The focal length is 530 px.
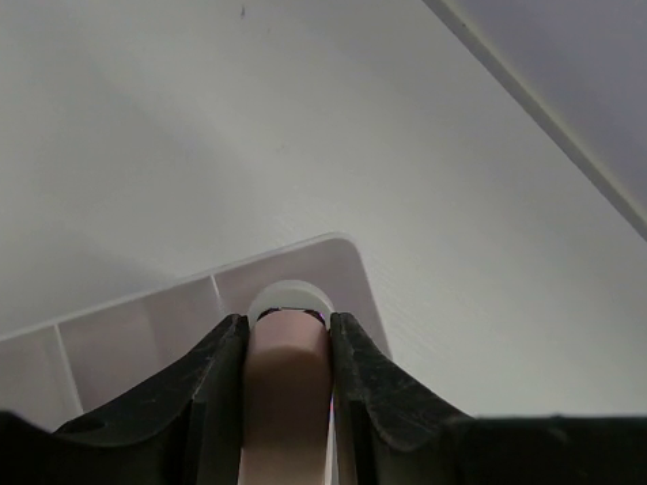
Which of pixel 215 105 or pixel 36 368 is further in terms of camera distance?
pixel 215 105

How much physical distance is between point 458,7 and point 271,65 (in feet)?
0.723

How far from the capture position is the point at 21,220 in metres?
0.259

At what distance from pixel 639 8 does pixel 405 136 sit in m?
0.206

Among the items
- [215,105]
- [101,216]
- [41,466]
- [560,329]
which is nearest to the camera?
[41,466]

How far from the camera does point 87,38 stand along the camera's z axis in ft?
0.974

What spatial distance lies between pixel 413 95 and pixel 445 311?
164mm

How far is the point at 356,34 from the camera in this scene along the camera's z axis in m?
0.395

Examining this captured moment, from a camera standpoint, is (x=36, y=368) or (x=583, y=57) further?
(x=583, y=57)

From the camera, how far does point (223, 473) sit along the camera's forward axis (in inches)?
3.89

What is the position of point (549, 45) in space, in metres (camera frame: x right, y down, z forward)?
(0.195, -0.170, 0.469)

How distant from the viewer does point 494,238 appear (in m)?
0.415

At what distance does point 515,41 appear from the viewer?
1.577ft

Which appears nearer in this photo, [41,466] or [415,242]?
[41,466]

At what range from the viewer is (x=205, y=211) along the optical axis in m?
0.307

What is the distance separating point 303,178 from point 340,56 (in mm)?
102

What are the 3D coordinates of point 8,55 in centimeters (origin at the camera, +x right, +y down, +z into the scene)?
(-16.4, -9.8, 27.4)

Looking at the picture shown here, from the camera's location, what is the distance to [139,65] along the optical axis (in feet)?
1.010

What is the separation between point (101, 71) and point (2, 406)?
196mm

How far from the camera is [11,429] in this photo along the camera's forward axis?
3.6 cm

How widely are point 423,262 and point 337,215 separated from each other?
73mm

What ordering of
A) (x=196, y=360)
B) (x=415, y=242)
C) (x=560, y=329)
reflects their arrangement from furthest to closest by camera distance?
(x=560, y=329) > (x=415, y=242) > (x=196, y=360)

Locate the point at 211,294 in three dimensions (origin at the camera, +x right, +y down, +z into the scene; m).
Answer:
(-0.039, 0.018, 0.184)
